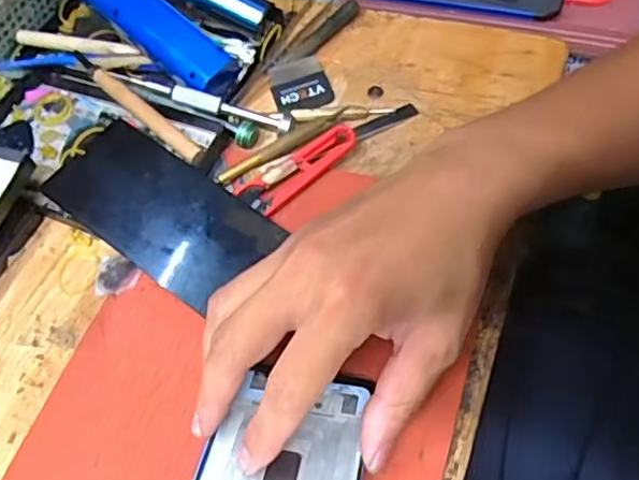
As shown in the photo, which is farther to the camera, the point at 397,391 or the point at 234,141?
the point at 234,141

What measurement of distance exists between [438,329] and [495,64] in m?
0.235

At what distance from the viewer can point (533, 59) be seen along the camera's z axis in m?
0.425

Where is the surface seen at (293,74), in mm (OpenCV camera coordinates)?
(-18, -115, 433)

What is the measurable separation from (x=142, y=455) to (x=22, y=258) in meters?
0.154

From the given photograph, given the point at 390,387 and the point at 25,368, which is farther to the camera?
the point at 25,368

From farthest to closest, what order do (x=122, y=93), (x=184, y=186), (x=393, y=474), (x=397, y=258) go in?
(x=122, y=93) → (x=184, y=186) → (x=393, y=474) → (x=397, y=258)

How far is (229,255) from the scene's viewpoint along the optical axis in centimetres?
35.6

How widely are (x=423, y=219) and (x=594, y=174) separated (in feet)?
0.332

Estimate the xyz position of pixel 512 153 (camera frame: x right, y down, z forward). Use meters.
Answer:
(0.088, -0.039, 0.281)

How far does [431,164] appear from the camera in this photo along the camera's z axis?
11.31 inches

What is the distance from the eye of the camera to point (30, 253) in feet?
1.272

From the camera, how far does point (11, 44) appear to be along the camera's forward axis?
0.453 meters

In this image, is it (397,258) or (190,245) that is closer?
(397,258)

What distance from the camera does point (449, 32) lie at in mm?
448

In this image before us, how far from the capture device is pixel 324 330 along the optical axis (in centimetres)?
24.9

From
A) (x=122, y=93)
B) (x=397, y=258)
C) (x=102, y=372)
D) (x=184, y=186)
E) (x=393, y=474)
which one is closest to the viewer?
(x=397, y=258)

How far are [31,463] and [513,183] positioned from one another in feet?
0.883

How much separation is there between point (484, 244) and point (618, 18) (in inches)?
12.23

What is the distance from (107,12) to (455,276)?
0.994ft

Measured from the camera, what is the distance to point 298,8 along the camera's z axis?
1.573ft

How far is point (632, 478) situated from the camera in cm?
39.7

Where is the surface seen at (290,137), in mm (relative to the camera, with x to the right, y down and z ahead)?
(-18, -65, 398)
